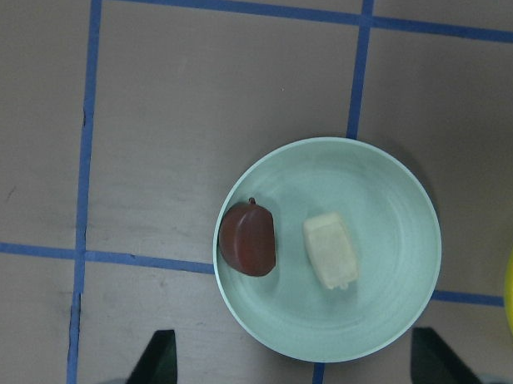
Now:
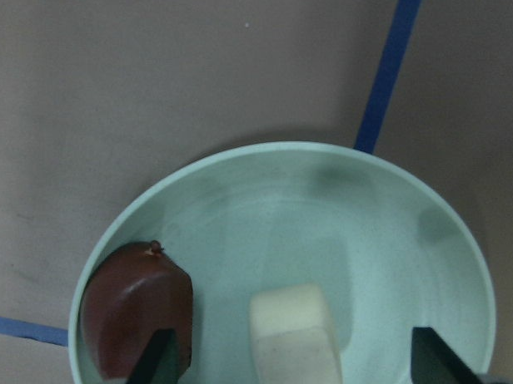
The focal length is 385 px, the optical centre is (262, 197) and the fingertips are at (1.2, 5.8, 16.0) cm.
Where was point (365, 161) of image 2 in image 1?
[349, 143]
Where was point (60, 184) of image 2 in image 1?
[198, 180]
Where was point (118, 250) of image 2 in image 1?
[232, 206]
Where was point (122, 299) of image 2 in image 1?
[242, 223]
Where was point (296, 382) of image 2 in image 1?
[331, 258]
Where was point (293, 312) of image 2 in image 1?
[324, 218]
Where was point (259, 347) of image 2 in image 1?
[309, 237]
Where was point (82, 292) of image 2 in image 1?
[218, 229]
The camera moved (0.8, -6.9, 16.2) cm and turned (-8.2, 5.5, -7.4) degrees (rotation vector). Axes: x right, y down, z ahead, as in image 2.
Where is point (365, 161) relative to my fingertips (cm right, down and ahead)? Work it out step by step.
Match in image 1: (349, 143)
Lens distortion: small
Without the rotation = (349, 143) rotated by (8.2, -5.5, 7.4) degrees = (323, 96)
Shift in y = 96 - 161 = -65 px
Pixels from centre = 96 - 197 = -101 px
Depth = (focal length * move down - pixels from centre * move ahead) / shift = (385 * (-6.9) - (-101) * 16.2) / (-65) = (-2656.5 - (-1636.2)) / (-65) = -1020.3 / (-65) = 15.7 cm
Right of the camera = (x - centre x) * depth / focal length = (365 - 262) * 15.7 / 385 = 4.2 cm
Down from the camera = (y - centre y) * depth / focal length = (161 - 197) * 15.7 / 385 = -1.5 cm
Offset = (right, down, depth) - fingertips = (4.2, -1.5, 15.7) - (1.2, 5.8, 16.0) = (3.0, -7.3, -0.3) cm
If I closed now, would that point be between the fingertips? no
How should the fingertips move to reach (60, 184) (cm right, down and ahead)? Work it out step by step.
Match in image 1: (198, 180)
Lens distortion: small
Without the rotation = (198, 180) rotated by (8.2, -5.5, 7.4) degrees = (164, 112)
Shift in x = 164 - 60 = 104 px
Pixels from centre = 164 - 262 = -98 px
Depth = (focal length * move right - pixels from centre * move ahead) / shift = (385 * 0.8 - (-98) * 16.2) / 104 = (308 - (-1587.6)) / 104 = 1895.6 / 104 = 18.2 cm
Right of the camera = (x - centre x) * depth / focal length = (60 - 262) * 18.2 / 385 = -9.5 cm
Down from the camera = (y - centre y) * depth / focal length = (184 - 197) * 18.2 / 385 = -0.6 cm
Offset = (right, down, depth) - fingertips = (-9.5, -0.6, 18.2) - (1.2, 5.8, 16.0) = (-10.7, -6.4, 2.2) cm
If I closed now, would that point be between the fingertips? no
